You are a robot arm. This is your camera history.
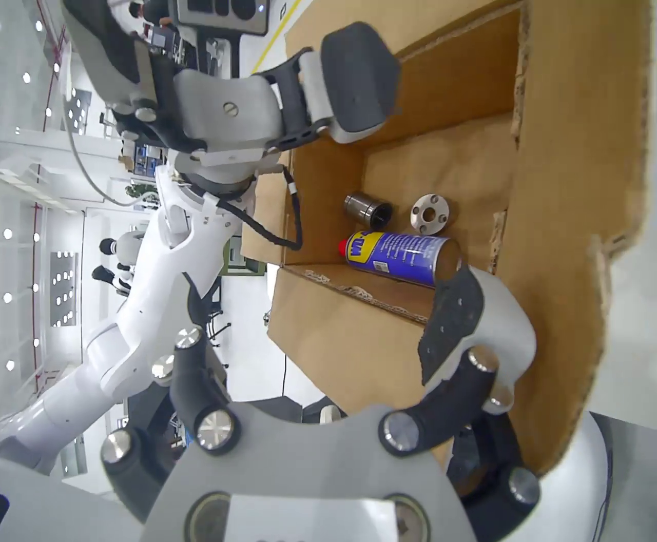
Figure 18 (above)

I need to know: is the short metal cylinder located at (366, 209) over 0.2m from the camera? yes
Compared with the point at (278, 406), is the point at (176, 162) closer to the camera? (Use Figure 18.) yes
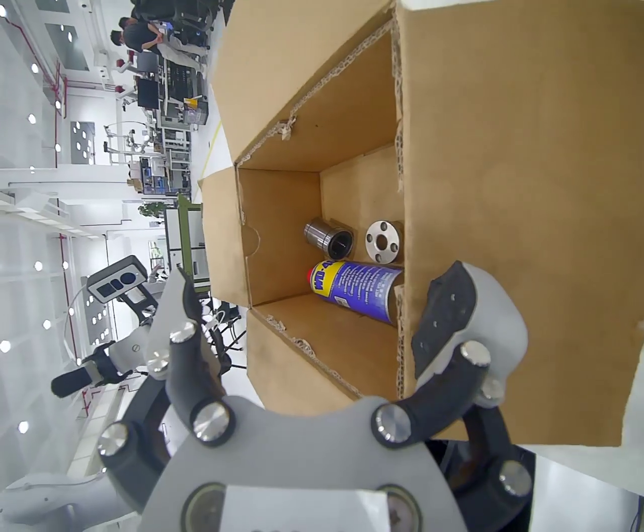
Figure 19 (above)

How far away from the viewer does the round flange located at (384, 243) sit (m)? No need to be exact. 0.32m
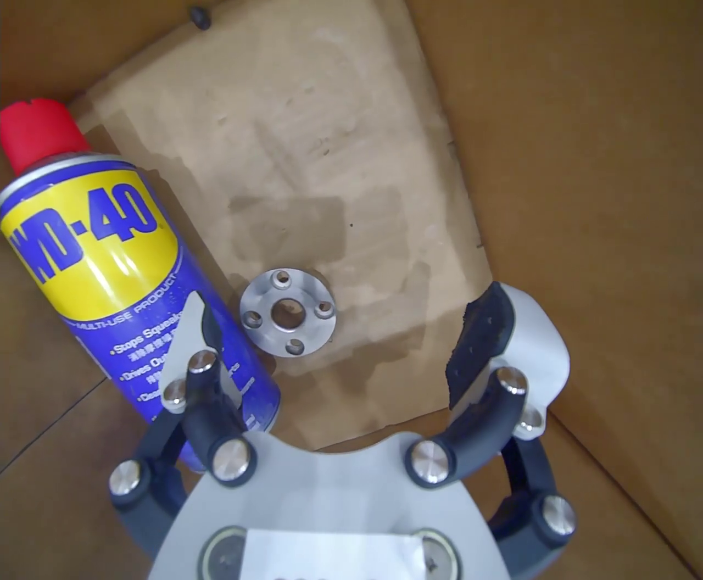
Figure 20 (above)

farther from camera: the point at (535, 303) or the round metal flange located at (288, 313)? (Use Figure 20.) the round metal flange located at (288, 313)
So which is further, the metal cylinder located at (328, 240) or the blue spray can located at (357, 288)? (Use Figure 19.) the metal cylinder
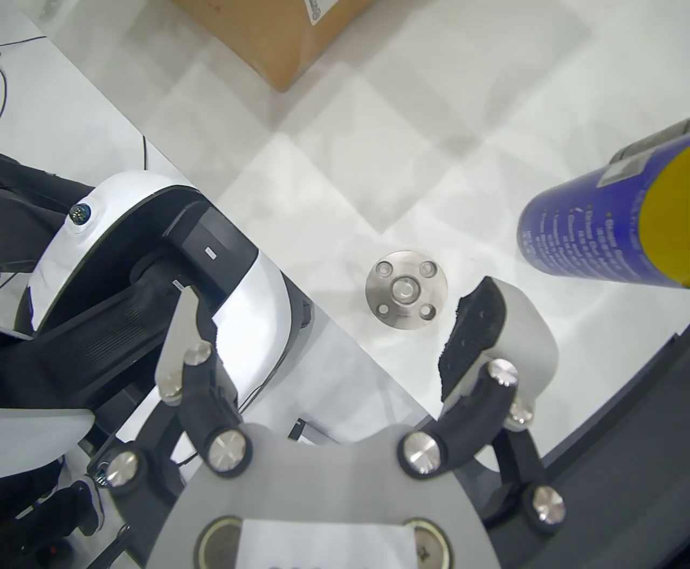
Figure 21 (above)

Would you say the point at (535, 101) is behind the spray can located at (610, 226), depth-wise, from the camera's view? yes
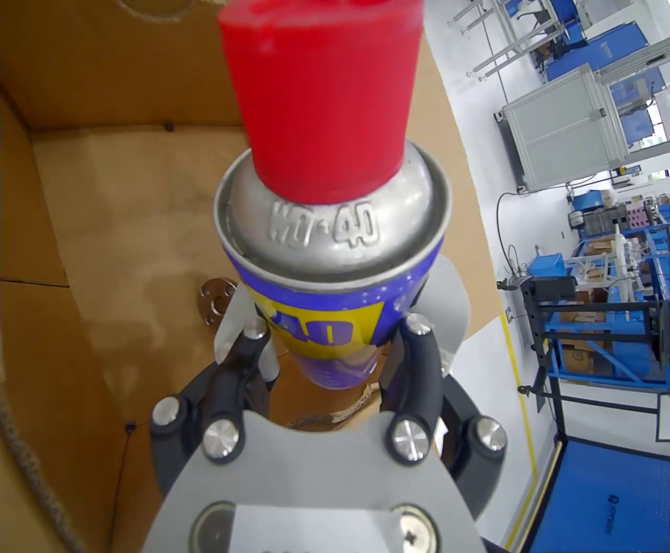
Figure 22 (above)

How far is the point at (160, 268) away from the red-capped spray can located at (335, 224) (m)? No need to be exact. 0.25m
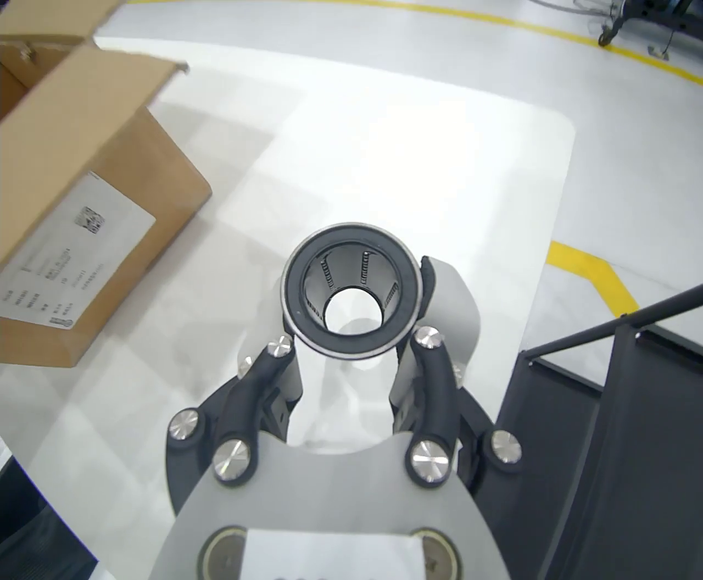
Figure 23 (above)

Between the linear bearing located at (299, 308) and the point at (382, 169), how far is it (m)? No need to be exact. 0.23m
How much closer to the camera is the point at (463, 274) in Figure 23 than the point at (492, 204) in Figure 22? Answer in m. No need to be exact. 2.00m
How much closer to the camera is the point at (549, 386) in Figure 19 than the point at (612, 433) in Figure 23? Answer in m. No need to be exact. 0.22m
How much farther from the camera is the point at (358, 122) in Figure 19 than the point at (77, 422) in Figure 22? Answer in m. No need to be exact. 0.08m
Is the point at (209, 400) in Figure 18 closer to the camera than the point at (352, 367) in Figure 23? yes
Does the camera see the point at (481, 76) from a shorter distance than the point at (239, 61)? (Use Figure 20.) yes
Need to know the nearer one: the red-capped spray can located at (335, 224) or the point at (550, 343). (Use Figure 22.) the red-capped spray can located at (335, 224)
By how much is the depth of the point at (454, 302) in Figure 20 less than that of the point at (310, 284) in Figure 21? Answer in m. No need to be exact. 0.04m
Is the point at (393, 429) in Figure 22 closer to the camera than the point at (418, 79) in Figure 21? yes
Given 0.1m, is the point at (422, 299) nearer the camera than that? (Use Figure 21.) no
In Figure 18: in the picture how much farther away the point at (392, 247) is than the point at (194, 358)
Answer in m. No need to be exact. 0.26m
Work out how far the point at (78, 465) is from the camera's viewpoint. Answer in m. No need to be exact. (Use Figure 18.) 3.96m
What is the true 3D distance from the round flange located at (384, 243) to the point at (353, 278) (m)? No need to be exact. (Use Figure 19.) 0.06m
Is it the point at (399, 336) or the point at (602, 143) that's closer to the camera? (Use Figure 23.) the point at (399, 336)
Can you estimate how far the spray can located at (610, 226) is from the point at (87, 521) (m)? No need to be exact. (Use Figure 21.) 1.73m
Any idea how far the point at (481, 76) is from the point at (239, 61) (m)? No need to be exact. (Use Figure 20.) 0.12m
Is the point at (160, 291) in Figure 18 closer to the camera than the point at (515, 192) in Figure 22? yes
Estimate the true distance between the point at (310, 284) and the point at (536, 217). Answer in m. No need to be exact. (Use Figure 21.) 0.17m
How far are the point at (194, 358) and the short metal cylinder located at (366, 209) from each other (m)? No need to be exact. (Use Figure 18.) 0.37m
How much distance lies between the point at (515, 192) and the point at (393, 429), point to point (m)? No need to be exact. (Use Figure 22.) 3.40m
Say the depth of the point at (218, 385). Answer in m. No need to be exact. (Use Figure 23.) 0.22m
